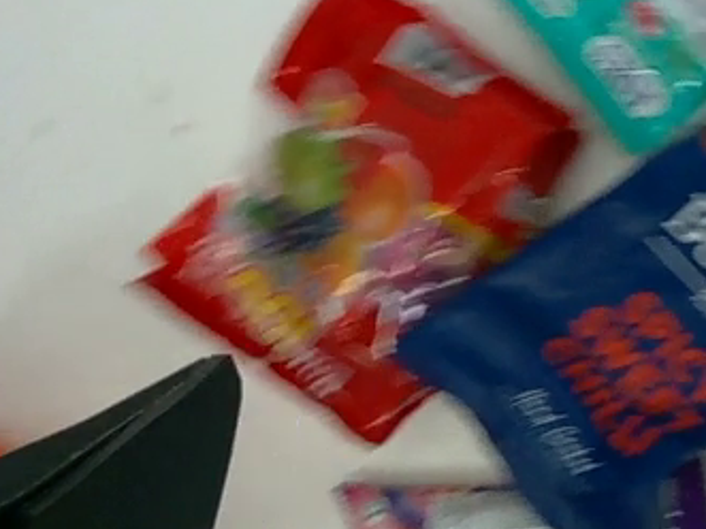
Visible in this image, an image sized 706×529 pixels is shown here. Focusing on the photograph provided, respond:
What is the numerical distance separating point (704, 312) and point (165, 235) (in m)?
0.219

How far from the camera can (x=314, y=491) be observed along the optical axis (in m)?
0.423

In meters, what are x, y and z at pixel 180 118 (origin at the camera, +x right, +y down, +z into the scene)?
(-0.095, -0.082, 0.488)

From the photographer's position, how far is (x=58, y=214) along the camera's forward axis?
1.740 ft

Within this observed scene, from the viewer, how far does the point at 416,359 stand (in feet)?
1.043

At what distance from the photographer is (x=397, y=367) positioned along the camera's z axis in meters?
0.331

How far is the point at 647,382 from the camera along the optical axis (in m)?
0.282

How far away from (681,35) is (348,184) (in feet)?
0.494

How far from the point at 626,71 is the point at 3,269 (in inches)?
15.61

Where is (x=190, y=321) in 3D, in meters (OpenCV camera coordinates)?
(-0.066, 0.023, 0.364)

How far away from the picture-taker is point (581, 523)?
0.906ft

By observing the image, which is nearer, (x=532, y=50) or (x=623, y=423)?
(x=623, y=423)

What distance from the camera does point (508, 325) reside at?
0.305 meters

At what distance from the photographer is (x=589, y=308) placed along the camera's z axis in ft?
0.983

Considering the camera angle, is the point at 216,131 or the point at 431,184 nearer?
the point at 431,184

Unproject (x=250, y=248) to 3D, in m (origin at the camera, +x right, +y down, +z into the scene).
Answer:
(-0.039, -0.006, 0.343)

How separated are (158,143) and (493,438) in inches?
11.15

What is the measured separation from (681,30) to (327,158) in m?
0.156

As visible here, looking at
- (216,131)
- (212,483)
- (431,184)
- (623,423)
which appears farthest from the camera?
(216,131)

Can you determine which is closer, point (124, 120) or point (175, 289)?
point (175, 289)

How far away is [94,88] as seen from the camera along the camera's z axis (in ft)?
1.717

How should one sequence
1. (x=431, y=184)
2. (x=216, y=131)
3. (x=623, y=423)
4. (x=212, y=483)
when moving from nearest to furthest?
1. (x=212, y=483)
2. (x=623, y=423)
3. (x=431, y=184)
4. (x=216, y=131)
